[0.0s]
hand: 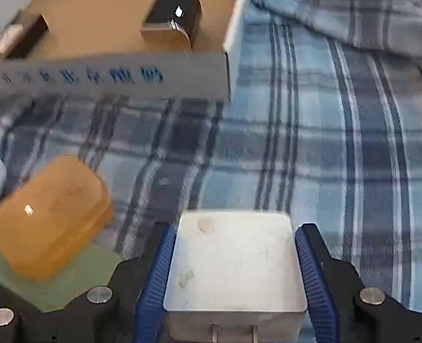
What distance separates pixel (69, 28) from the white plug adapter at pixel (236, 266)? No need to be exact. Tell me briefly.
Around 24cm, point to point.

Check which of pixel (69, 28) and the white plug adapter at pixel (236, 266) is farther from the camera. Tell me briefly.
Farther: pixel (69, 28)

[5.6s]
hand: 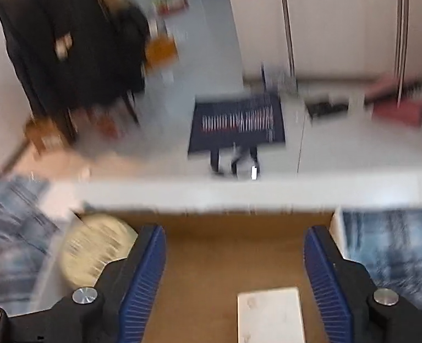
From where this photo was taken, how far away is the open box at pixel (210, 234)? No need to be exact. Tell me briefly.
Maybe 29cm.

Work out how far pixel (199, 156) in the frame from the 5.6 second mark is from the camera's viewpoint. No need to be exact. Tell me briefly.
146cm.

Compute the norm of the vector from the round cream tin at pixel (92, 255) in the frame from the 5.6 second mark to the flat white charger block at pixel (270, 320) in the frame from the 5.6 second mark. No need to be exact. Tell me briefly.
About 14cm.

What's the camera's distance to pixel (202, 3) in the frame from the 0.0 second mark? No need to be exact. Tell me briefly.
Approximately 24cm.

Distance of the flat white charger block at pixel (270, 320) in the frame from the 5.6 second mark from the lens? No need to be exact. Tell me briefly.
Around 22cm.

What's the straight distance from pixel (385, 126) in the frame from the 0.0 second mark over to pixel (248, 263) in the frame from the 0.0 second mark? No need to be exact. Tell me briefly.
My estimate is 12cm.

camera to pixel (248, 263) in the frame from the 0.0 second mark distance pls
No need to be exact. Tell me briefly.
Around 11cm.

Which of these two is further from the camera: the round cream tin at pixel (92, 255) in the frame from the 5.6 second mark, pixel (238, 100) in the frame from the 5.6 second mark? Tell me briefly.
Pixel (238, 100) in the frame from the 5.6 second mark is more distant.

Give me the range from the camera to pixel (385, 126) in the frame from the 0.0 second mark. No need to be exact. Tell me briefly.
It's about 17cm away.

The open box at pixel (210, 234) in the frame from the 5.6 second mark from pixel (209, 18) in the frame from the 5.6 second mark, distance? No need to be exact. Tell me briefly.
It comes to 263cm.

